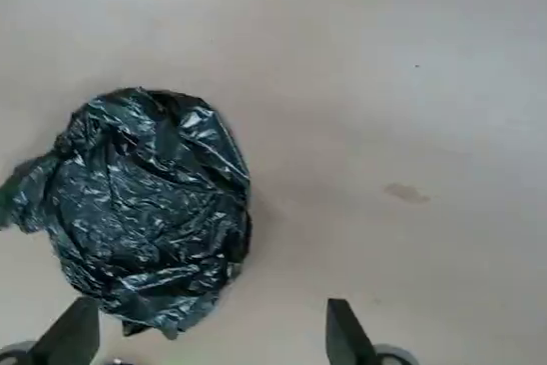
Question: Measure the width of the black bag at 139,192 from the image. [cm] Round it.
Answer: 33

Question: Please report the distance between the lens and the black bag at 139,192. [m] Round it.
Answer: 0.60

